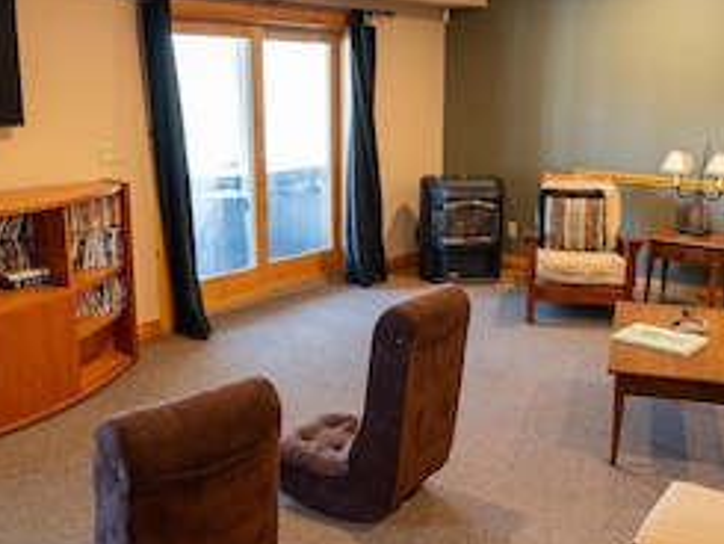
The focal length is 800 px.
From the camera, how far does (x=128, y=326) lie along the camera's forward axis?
4.52m

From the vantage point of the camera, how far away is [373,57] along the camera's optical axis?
596 centimetres

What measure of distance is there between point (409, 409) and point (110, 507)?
114 cm

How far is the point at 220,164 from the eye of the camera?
17.7 feet

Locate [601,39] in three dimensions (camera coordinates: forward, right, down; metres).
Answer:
(5.76, 1.82, -1.75)

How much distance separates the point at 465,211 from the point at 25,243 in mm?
3152

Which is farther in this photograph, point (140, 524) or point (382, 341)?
point (382, 341)

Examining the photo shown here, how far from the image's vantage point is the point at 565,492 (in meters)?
3.11

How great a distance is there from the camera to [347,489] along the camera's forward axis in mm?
2895

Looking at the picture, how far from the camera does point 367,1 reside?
583 cm

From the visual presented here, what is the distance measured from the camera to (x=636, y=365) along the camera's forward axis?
3.18 metres

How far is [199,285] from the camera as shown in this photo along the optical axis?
509 centimetres

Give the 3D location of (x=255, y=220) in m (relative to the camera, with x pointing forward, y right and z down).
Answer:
(5.66, -0.70, -0.37)

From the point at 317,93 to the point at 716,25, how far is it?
2.88 meters

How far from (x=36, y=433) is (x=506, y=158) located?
13.7 feet

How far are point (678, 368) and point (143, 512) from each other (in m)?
2.19

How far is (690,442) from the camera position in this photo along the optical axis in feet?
11.4

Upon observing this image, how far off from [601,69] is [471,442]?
137 inches

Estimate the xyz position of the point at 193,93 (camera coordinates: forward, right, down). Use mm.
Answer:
(5102, -1024, -1132)
